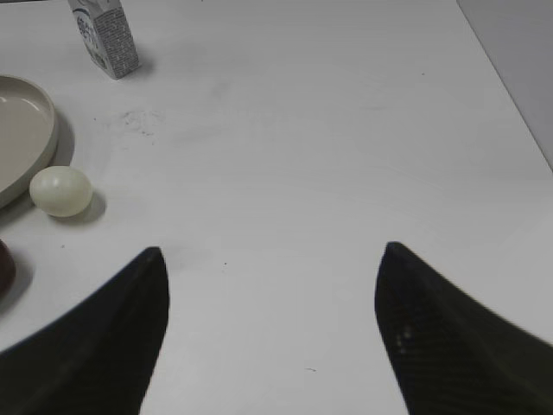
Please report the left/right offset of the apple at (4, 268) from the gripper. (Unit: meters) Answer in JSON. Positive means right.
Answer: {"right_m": -0.218}
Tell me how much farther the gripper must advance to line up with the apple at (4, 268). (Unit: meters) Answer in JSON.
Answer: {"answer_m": 0.200}
